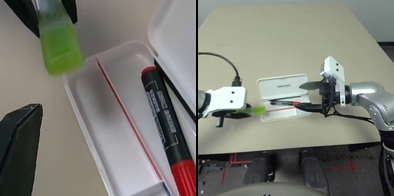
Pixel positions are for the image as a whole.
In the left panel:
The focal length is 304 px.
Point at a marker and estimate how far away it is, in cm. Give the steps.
Position in the image: (172, 136)
Edge pixels: (162, 143), (183, 136)
Apparent size = √((183 - 162)² + (143 - 136)²) = 22 px
Physical size ≈ 1.7 cm
Depth = focal length × physical size / apparent size = 304 × 1.7 / 22 = 23.5 cm
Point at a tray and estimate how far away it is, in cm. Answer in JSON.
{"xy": [102, 106], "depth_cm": 26.4}
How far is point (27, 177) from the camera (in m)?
0.104
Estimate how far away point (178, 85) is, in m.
0.255
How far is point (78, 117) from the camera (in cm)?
26.0
